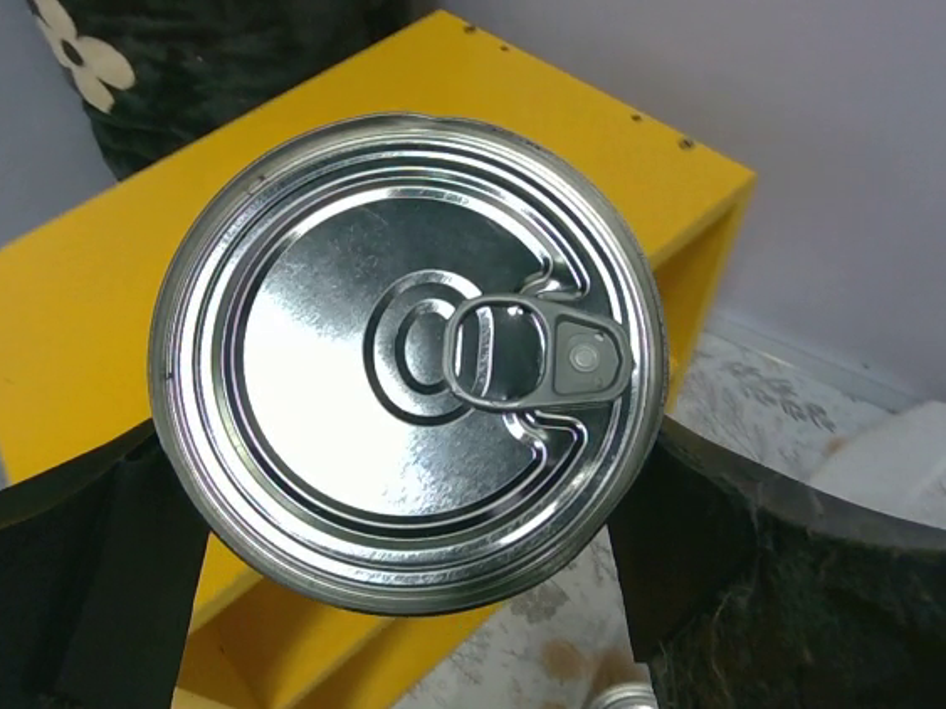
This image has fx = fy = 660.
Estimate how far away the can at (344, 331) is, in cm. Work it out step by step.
Physical span ~ 8.4 cm
Edge pixels: (179, 249), (634, 476)
Span in pixels = sqrt((634 - 179)**2 + (476 - 249)**2) = 508 px
Depth = focal length * physical span / span in pixels = 660 * 8.4 / 508 = 10.9 cm
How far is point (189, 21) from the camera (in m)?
0.468
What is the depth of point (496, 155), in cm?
11.4
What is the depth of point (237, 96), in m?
0.505
